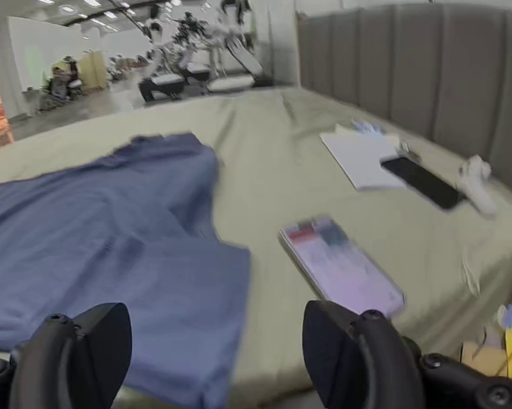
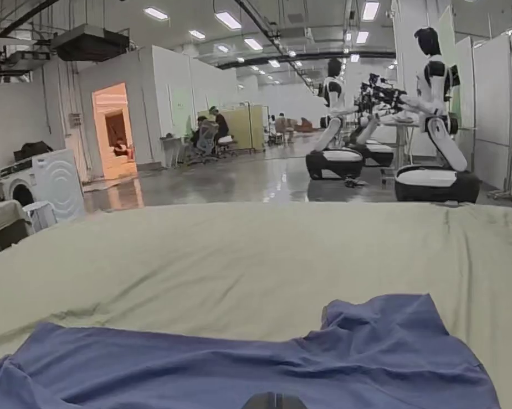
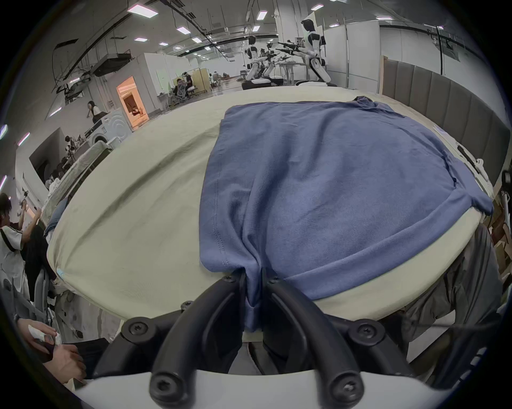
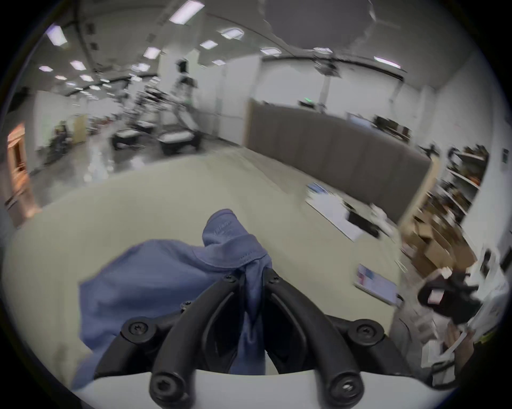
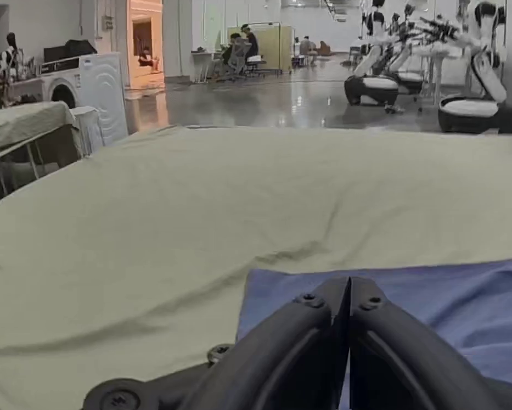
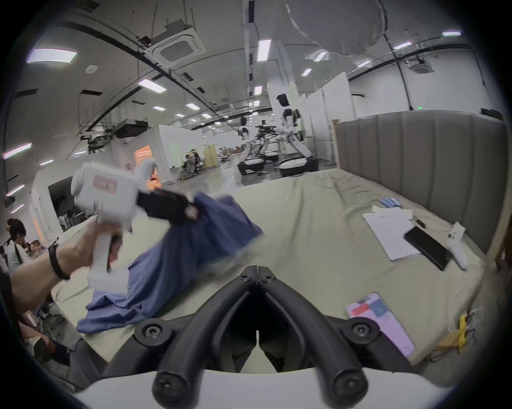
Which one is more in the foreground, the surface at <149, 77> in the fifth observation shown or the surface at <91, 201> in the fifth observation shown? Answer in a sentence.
From the camera's viewpoint, the closer of the surface at <149, 77> in the fifth observation shown and the surface at <91, 201> in the fifth observation shown is the surface at <91, 201> in the fifth observation shown.
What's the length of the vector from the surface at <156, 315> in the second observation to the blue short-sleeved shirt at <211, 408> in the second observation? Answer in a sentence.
The blue short-sleeved shirt at <211, 408> in the second observation lies at a distance from the surface at <156, 315> in the second observation of about 23 cm.
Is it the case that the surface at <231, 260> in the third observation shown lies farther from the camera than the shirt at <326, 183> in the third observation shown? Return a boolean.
false
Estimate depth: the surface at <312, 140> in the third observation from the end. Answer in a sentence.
The distance between the lens and the surface at <312, 140> in the third observation from the end is 70 cm.
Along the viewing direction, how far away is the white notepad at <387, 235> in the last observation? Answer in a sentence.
The distance between the camera and the white notepad at <387, 235> in the last observation comes out to 31 cm.
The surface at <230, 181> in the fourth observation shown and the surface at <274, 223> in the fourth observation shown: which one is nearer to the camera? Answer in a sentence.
Of the surface at <274, 223> in the fourth observation shown and the surface at <230, 181> in the fourth observation shown, the one nearer the lens is the surface at <274, 223> in the fourth observation shown.
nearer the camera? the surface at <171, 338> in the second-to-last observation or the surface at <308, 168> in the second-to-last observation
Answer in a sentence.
Between the surface at <308, 168> in the second-to-last observation and the surface at <171, 338> in the second-to-last observation, the nearer to the camera turns out to be the surface at <171, 338> in the second-to-last observation.
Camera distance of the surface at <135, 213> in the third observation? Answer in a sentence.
The scene depth at the surface at <135, 213> in the third observation is 17 cm.
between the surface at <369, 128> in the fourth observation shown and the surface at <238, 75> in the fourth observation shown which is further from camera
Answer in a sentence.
As for the surface at <369, 128> in the fourth observation shown and the surface at <238, 75> in the fourth observation shown, the farther away is the surface at <238, 75> in the fourth observation shown.
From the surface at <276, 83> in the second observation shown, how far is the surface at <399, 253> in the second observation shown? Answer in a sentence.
Measured in 3D, the distance from the surface at <276, 83> in the second observation shown to the surface at <399, 253> in the second observation shown is 835 cm.
